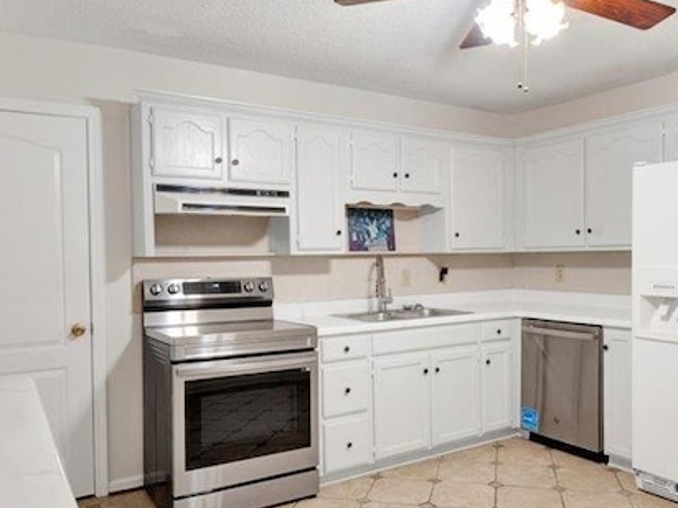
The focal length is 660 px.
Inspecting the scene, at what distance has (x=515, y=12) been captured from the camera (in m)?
2.25

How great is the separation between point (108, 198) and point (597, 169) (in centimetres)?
291

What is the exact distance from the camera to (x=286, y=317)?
13.4 ft

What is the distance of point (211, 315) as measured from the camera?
148 inches

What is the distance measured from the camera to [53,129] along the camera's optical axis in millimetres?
3493

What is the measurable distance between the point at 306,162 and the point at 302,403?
138 centimetres

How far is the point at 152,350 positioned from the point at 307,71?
1.82m

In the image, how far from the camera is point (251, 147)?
372 cm

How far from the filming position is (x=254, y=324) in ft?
12.3

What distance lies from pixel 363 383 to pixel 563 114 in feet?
8.13

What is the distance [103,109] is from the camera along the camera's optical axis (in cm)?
362

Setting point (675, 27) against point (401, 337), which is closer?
point (675, 27)

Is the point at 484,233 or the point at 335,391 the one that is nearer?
the point at 335,391

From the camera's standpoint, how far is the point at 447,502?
328 centimetres

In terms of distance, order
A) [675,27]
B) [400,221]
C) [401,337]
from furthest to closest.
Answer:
[400,221] → [401,337] → [675,27]

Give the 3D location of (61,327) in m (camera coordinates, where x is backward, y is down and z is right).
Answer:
(-3.49, 0.38, -1.40)

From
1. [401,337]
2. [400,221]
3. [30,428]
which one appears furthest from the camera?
[400,221]

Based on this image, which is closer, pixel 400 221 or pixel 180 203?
pixel 180 203

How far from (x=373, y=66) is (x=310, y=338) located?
160cm

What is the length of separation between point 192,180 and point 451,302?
2.14 meters

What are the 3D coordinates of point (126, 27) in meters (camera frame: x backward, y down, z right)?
(-3.34, -1.06, -1.00)

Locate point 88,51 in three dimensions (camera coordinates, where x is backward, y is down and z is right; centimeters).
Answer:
(-360, -102, -127)

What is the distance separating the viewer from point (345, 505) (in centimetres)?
330
